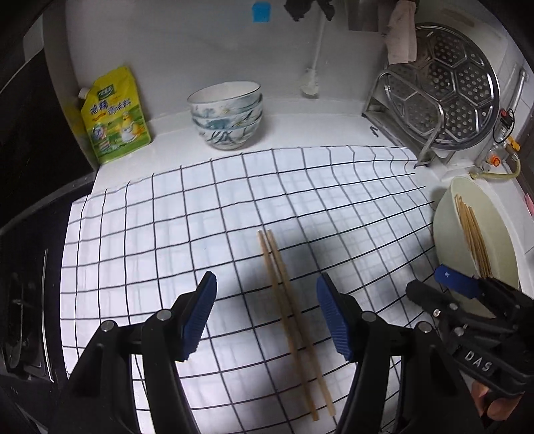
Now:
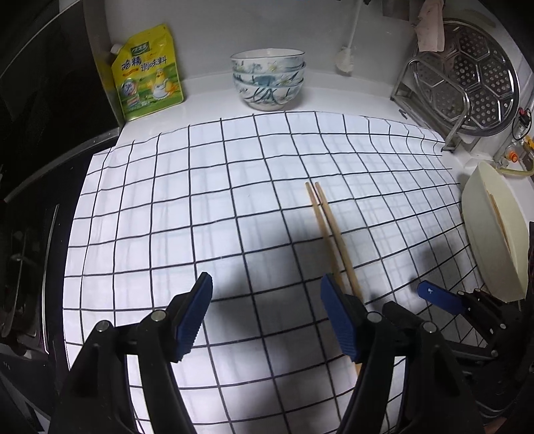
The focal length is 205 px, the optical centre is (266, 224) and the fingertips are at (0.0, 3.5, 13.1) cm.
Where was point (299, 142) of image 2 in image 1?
[255, 186]
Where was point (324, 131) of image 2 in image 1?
[282, 169]
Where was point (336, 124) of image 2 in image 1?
[295, 159]
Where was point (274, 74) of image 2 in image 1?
[228, 116]
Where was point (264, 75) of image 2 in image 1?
[218, 118]
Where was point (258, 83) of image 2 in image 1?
[214, 127]
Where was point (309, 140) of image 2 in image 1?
[265, 182]
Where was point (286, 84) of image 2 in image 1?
[242, 124]
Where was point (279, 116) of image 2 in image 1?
[236, 159]
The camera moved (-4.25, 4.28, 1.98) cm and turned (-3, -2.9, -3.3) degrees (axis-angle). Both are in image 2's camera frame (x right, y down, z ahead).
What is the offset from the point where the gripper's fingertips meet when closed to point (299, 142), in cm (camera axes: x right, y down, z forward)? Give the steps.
Same point in image 1: (255, 186)
Lens distortion: too large to triangulate
Depth by eye ≈ 26.4 cm
Right of the camera ≈ 4.6 cm
Down from the camera ≈ -11.2 cm
From the fingertips = (right, down, depth) - fingertips = (4.6, -11.2, 26.4) - (0.0, 3.5, 13.1) = (4.6, -14.7, 13.3) cm
Between the fingers? no
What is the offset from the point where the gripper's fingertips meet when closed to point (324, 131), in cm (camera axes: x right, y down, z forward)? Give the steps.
Same point in image 1: (282, 169)
Lens distortion: too large to triangulate
Depth by eye ≈ 27.5 cm
Right of the camera ≈ 8.7 cm
Down from the camera ≈ -13.9 cm
From the fingertips = (right, down, depth) - fingertips = (8.7, -13.9, 27.5) - (0.0, 3.5, 13.1) = (8.7, -17.4, 14.4) cm
Between the fingers? no
